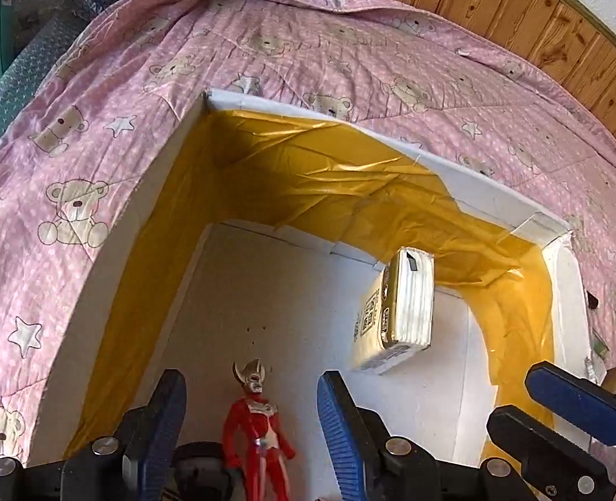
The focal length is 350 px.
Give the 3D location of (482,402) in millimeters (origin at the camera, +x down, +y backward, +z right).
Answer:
(103, -215, 130)

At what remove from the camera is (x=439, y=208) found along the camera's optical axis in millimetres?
190

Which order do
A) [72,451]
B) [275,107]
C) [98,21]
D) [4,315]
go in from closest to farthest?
[72,451]
[275,107]
[4,315]
[98,21]

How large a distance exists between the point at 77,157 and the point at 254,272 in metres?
0.17

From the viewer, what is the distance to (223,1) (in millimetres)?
413

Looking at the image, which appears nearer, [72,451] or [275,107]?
[72,451]

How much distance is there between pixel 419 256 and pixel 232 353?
0.13 metres

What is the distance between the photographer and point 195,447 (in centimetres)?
17.2

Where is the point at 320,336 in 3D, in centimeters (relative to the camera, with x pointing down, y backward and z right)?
(5.7, -22.9, 0.9)

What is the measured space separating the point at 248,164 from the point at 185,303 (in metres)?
0.10

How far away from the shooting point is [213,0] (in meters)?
0.41

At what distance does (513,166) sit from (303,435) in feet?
1.27

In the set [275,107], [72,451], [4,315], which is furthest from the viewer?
[4,315]

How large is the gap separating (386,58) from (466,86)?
126mm

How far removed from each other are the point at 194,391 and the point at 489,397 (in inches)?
7.89

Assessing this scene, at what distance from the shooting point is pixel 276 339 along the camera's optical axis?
0.22 metres

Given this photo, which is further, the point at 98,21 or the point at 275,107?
the point at 98,21

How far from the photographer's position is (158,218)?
0.15m

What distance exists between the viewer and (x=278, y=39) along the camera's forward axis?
0.38 metres

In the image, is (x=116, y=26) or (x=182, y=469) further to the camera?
(x=116, y=26)

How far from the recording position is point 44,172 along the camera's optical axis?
0.22 metres

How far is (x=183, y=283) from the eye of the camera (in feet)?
0.70

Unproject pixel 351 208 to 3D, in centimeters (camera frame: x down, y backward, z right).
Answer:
(-2.5, -20.7, 2.6)
